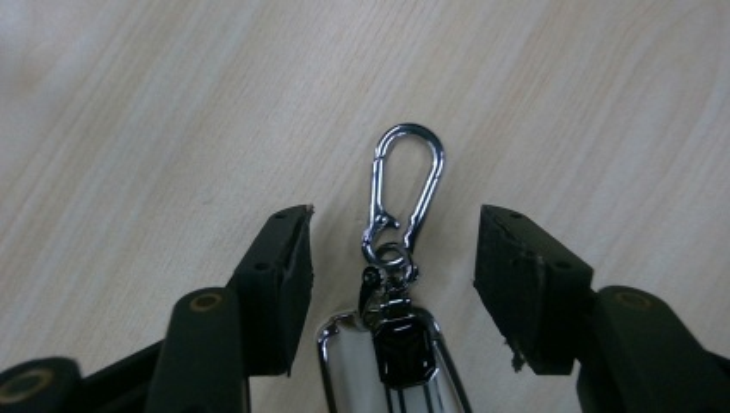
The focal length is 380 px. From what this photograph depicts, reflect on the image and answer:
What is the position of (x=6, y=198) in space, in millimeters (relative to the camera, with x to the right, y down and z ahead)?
(-117, -3, 121)

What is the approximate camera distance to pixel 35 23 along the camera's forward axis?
12.2cm

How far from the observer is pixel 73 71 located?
12.2cm

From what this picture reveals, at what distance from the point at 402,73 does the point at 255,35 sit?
0.163 feet

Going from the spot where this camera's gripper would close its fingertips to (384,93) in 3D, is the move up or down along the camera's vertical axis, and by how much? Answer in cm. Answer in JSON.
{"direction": "up", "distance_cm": 4.5}

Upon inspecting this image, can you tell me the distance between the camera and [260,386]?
4.75 inches

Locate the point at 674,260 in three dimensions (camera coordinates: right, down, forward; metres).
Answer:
(0.102, 0.018, 0.122)

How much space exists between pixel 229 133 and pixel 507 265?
9.3 centimetres

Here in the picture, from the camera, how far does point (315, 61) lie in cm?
12.2

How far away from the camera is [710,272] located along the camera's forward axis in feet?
0.401

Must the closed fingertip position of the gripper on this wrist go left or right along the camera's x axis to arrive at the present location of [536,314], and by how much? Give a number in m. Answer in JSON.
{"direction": "right", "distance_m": 0.023}

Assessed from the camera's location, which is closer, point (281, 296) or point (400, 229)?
point (281, 296)

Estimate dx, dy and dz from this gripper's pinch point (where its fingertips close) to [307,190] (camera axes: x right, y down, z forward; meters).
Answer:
(-0.028, -0.013, 0.008)

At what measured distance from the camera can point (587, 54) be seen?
4.85 inches

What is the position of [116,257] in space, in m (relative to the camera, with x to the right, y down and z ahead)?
(-0.081, 0.016, 0.121)

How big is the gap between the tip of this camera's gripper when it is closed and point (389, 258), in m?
0.011

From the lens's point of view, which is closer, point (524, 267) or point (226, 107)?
point (524, 267)

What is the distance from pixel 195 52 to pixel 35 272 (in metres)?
0.089

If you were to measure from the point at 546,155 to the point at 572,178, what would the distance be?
0.011 metres

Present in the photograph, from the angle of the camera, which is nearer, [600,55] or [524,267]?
[524,267]

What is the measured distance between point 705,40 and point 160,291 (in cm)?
19.7

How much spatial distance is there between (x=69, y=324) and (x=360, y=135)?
0.371 ft

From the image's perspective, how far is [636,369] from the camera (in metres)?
0.050

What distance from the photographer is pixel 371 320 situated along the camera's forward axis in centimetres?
9.2

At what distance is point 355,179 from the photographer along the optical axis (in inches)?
4.80
